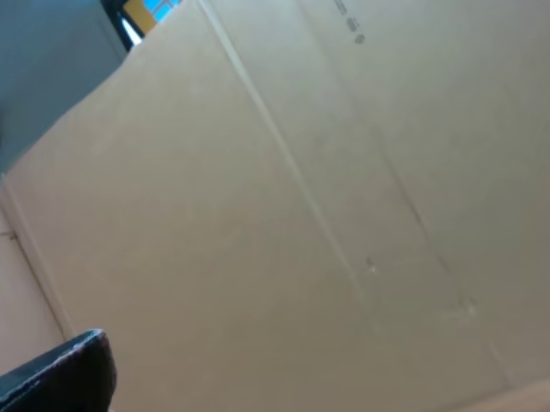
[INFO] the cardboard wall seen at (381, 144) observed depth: 26 inches
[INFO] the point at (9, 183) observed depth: 44 inches
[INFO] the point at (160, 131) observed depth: 34 inches
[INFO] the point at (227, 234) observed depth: 32 inches
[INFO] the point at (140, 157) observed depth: 35 inches
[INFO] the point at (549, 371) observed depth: 23 inches
